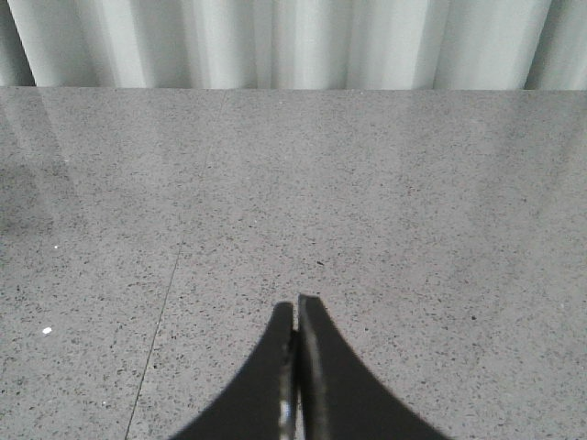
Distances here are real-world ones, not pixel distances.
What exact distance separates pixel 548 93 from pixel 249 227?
1.709 feet

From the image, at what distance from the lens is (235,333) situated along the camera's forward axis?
1.096 feet

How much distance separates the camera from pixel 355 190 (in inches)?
18.71

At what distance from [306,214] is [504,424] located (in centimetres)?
23.5

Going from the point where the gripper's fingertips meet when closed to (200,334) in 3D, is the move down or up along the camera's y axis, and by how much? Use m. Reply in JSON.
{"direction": "down", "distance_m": 0.060}

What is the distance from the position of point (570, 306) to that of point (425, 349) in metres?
0.13

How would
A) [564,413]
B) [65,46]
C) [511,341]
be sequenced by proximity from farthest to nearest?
[65,46]
[511,341]
[564,413]

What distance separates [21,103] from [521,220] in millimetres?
637

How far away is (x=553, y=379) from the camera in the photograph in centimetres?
30.9

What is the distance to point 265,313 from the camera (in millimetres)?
348

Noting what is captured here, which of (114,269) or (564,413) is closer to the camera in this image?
(564,413)

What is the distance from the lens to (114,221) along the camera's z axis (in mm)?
431

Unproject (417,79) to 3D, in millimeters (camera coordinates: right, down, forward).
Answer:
(187, -191, 667)

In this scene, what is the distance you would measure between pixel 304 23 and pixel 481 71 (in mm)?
270

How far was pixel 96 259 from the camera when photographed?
15.40 inches

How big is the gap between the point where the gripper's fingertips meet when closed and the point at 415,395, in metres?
0.22

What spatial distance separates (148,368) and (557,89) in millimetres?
688

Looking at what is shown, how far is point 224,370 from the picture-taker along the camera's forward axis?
1.017 feet

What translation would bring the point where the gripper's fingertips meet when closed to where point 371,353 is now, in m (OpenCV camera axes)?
(0.055, 0.070, 0.206)

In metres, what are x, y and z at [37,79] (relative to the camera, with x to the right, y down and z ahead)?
(-0.367, -0.189, 0.661)

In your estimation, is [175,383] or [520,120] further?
[520,120]

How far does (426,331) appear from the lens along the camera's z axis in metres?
0.34

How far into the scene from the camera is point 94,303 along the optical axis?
0.35 metres

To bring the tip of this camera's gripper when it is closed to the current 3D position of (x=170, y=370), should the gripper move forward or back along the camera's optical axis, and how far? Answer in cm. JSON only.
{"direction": "forward", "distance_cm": 19.3}

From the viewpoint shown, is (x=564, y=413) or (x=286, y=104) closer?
(x=564, y=413)

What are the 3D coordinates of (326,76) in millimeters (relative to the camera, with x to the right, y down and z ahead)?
(52, -195, 665)

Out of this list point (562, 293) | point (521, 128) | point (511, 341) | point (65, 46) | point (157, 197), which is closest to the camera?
point (511, 341)
